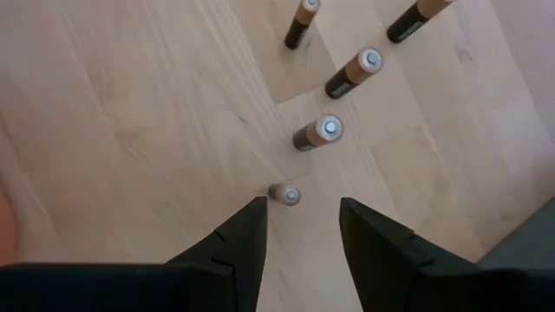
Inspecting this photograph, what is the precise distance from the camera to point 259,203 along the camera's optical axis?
9.9cm

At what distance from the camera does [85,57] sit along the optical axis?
0.153 metres

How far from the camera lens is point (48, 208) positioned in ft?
0.474

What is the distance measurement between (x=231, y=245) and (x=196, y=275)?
2.9cm

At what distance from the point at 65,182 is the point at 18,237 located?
3.4cm

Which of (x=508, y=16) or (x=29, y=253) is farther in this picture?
(x=508, y=16)

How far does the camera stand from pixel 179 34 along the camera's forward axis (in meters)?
0.163

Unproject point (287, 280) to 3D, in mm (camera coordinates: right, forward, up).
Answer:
(4, 165, -71)

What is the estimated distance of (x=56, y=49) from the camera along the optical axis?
150 mm

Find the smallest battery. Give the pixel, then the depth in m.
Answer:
[284,194], 0.128 m

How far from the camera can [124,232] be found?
0.494 ft

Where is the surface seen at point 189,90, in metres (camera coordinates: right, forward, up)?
(-0.052, 0.162, 0.039)

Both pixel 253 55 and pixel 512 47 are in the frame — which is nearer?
pixel 253 55

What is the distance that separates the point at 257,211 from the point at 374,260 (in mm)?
38

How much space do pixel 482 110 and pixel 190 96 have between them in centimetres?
20.0

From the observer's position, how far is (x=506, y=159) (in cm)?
20.1

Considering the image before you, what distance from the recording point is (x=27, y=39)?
0.485ft

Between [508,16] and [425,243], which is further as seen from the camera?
[508,16]
